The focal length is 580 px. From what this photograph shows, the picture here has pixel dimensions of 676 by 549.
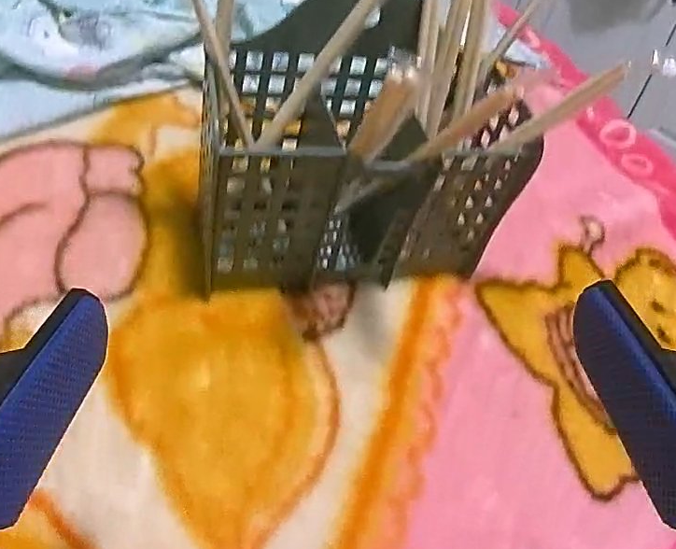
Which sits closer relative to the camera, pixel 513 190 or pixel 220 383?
pixel 220 383

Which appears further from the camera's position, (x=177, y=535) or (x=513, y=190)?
(x=513, y=190)

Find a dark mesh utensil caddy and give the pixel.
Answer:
(333, 190)

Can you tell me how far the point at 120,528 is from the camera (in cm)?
23.2

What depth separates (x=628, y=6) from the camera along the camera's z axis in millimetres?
1198

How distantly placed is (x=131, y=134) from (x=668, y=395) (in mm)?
383

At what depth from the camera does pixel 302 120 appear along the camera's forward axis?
32.2 cm

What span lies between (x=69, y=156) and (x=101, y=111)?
54mm

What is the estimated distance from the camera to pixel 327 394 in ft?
0.99

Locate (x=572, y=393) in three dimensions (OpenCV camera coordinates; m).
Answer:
(0.143, 0.079, 0.332)

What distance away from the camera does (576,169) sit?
481 mm

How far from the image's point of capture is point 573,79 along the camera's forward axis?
600 millimetres

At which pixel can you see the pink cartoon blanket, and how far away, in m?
[240, 443], 0.274 m

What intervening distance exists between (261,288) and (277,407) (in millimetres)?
76

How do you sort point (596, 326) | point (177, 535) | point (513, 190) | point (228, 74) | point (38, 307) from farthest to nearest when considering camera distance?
point (513, 190), point (38, 307), point (228, 74), point (177, 535), point (596, 326)

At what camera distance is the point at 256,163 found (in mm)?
254

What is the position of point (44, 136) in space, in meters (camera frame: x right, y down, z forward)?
(-0.209, -0.089, 0.362)

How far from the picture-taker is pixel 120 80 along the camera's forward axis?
407mm

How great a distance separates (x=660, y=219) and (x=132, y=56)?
0.47 metres
